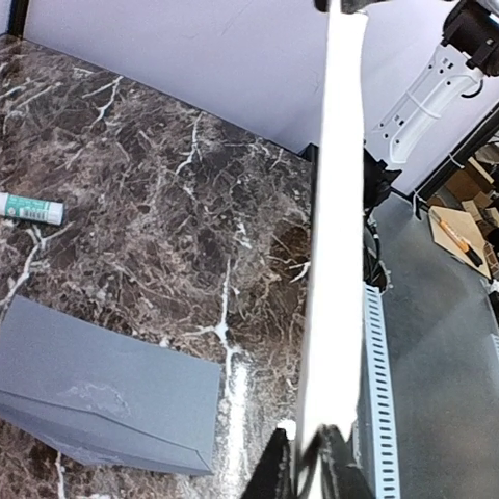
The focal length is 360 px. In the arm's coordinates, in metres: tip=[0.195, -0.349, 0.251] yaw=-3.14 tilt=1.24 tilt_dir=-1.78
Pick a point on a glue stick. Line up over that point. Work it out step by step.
Glue stick: at (7, 205)
Spot straight below the gripper: (161, 486)
Offset right in the image ≈ -0.232 m
Offset up in the image ≈ 0.209 m
Image right, in the arm's axes = (cos(yaw), sin(yaw)) = (cos(-3.14), sin(-3.14)) = (-1.000, -0.002)
Image up, in the arm's axes = (-sin(yaw), cos(yaw)) = (0.002, -1.000)
Move = offset right * image right + offset up * image up = -0.232 * (-1.000, -0.002) + 0.209 * (0.002, -1.000) = (0.232, -0.209) m
New position = tip + move = (0.195, -0.349) + (0.232, -0.209) = (0.427, -0.558) m
Distance to move = sqrt(0.232^2 + (-0.209)^2) = 0.312 m
Lined up before the move (within 0.02 m)? 0.312 >= 0.02, so no
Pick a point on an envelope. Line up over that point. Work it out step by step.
Envelope: at (109, 397)
Spot straight below the gripper: (161, 486)
Offset right in the image ≈ -0.059 m
Offset up in the image ≈ 0.067 m
Image right, in the arm's axes = (cos(yaw), sin(yaw)) = (cos(-3.14), sin(-3.14)) = (-1.000, -0.002)
Image up, in the arm's axes = (-sin(yaw), cos(yaw)) = (0.002, -1.000)
Move = offset right * image right + offset up * image up = -0.059 * (-1.000, -0.002) + 0.067 * (0.002, -1.000) = (0.059, -0.067) m
New position = tip + move = (0.195, -0.349) + (0.059, -0.067) = (0.254, -0.416) m
Distance to move = sqrt(0.059^2 + (-0.067)^2) = 0.089 m
Lined up before the move (within 0.02 m)? 0.089 >= 0.02, so no
